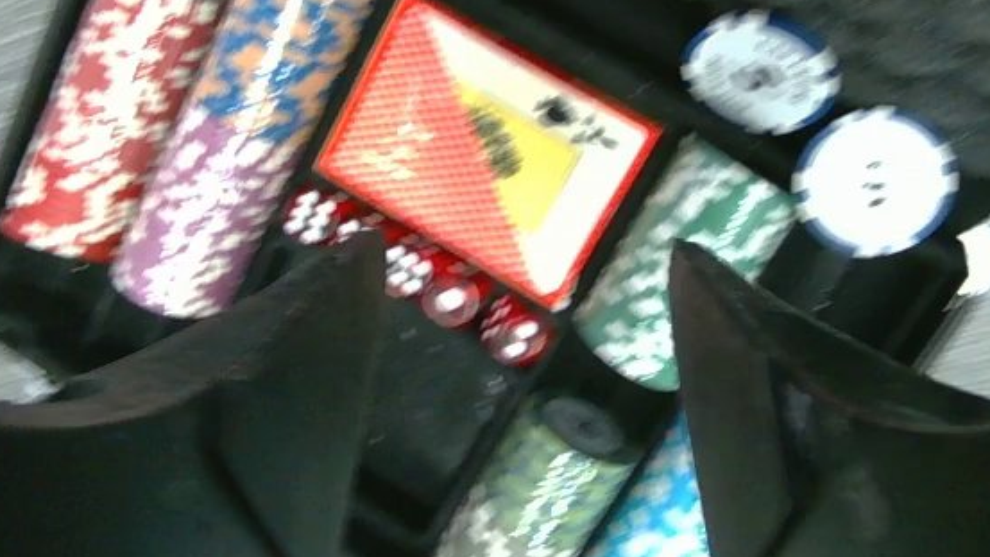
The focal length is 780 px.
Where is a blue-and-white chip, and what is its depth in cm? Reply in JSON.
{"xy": [878, 176], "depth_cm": 20.8}
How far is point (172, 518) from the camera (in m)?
0.063
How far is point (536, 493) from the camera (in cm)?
23.7
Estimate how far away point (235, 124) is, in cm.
23.6
